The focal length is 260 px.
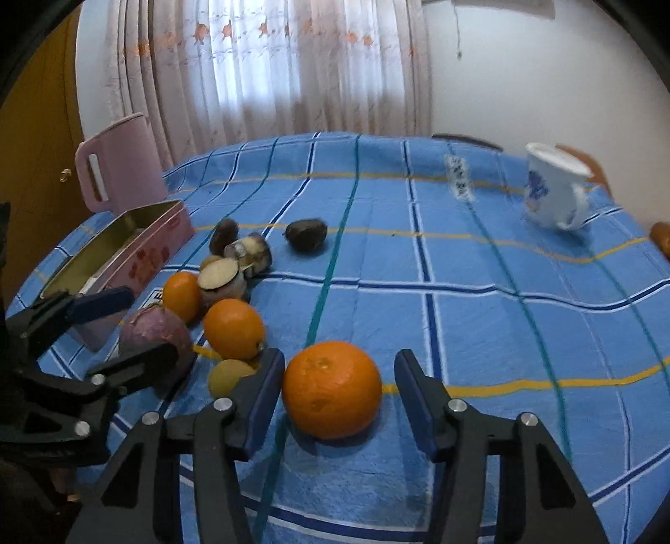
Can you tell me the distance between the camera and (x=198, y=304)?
17.3 cm

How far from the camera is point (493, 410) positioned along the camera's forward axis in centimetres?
10.5

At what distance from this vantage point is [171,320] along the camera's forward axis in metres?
0.126

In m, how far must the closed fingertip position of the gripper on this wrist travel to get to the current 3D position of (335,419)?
0.040

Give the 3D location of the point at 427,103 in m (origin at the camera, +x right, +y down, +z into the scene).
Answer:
(0.823, -1.686, 1.802)

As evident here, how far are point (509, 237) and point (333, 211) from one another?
0.659 feet

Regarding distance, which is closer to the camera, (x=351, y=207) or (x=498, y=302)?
(x=498, y=302)

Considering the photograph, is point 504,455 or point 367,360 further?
point 367,360

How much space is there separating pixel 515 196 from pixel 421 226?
207mm

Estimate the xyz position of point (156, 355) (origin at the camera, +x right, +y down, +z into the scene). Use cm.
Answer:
(-9.1, 3.4, 10.3)

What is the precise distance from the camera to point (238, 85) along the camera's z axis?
2.897 feet

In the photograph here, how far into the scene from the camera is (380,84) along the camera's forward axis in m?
1.450

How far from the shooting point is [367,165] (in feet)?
1.187

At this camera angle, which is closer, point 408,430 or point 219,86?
point 408,430

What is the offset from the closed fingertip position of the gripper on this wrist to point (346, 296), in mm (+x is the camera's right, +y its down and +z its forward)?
(5, -31, 54)

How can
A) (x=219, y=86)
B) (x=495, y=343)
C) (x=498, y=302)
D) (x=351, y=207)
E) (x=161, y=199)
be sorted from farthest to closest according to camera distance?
(x=219, y=86), (x=161, y=199), (x=351, y=207), (x=498, y=302), (x=495, y=343)

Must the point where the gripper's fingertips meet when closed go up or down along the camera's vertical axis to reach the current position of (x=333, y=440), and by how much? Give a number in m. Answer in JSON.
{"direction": "down", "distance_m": 0.037}

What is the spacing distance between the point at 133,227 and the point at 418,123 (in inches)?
92.64

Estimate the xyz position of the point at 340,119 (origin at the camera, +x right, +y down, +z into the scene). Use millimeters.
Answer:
(15, -1042, 1338)

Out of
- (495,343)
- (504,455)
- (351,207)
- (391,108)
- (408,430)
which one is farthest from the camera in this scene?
(391,108)

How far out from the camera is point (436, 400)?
0.254 ft

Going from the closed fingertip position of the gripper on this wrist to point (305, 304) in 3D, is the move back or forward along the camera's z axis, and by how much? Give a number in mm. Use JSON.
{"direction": "forward", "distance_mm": 51}

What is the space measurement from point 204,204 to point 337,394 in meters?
0.383

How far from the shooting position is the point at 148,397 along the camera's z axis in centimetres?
12.2

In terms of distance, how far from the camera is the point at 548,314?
0.480 ft

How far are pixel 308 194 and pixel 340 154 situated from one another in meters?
0.107

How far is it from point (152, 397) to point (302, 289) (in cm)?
13.5
